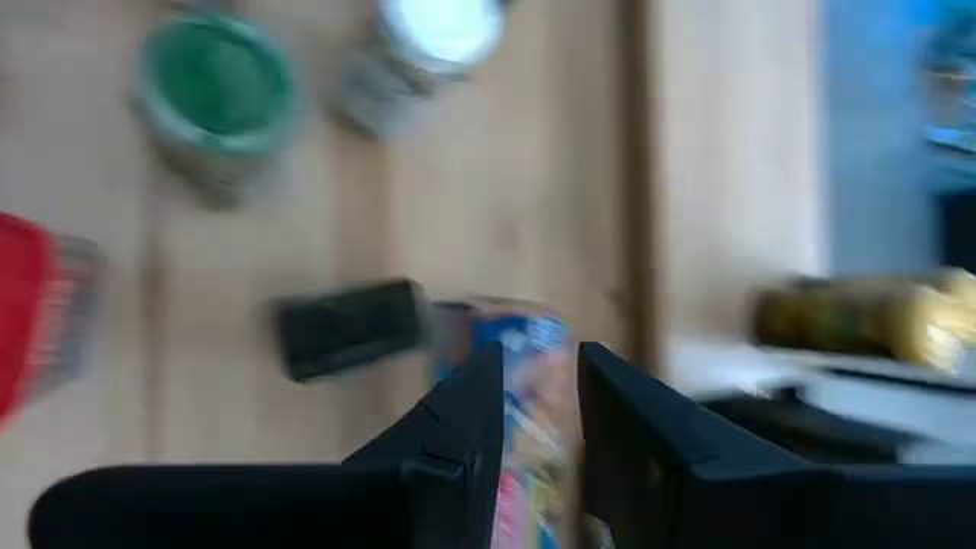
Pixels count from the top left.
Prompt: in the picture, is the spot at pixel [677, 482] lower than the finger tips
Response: yes

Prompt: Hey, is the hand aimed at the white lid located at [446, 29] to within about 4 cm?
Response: no

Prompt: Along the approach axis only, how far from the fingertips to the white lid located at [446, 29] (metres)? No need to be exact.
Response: about 0.11 m

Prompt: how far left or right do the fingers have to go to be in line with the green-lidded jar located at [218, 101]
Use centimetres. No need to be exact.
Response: left by 10 cm

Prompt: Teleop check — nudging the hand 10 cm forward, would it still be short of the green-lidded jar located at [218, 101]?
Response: no

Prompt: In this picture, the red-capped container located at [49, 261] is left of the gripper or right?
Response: left

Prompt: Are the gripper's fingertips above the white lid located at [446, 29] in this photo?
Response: no

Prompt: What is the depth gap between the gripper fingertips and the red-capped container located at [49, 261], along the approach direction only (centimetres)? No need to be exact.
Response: about 5 cm

